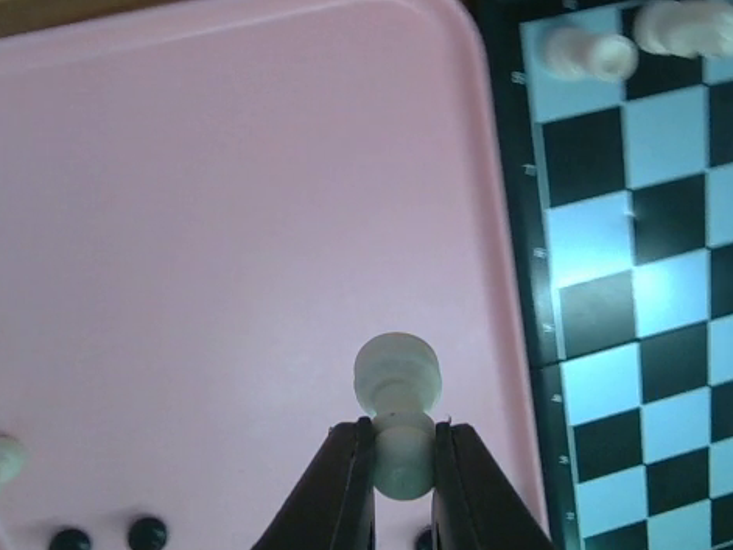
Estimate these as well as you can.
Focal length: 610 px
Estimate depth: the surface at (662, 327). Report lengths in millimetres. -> About 239 mm.
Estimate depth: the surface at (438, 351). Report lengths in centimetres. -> About 24.3 cm.
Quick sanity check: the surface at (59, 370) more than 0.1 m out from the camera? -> Yes.
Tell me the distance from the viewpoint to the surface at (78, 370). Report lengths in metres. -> Close to 0.227 m.
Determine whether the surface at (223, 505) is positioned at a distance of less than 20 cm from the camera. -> No.
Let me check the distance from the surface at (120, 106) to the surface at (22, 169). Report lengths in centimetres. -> That's roughly 3.8 cm.
